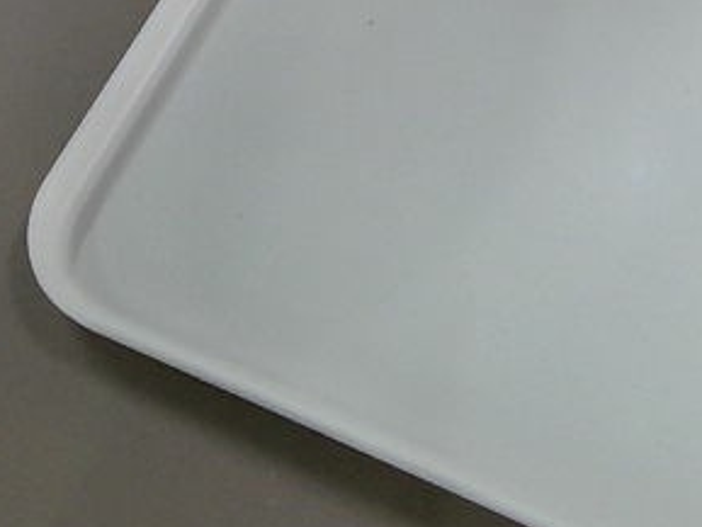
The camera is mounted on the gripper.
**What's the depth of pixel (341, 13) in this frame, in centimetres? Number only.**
36.0

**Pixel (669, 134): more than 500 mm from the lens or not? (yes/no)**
no

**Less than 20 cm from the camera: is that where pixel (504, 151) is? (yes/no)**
no

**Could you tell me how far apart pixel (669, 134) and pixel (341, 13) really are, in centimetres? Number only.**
10.6

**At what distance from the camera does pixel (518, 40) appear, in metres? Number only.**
0.354

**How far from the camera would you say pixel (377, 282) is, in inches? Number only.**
12.6

